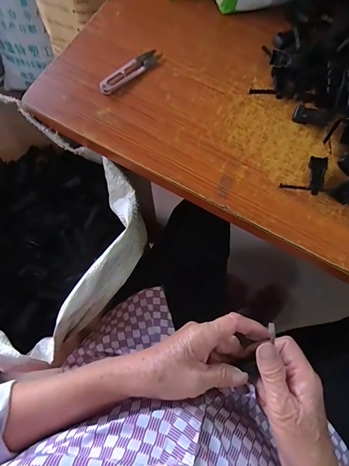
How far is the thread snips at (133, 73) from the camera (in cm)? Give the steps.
Edges: (101, 92), (161, 54)
True size: about 10.1 cm
Size in pixels = sqrt((161 - 101)^2 + (92 - 54)^2) = 71 px
Focal length: about 310 px
Depth = focal length * true size / size in pixels = 310 * 10.1 / 71 = 44.1 cm
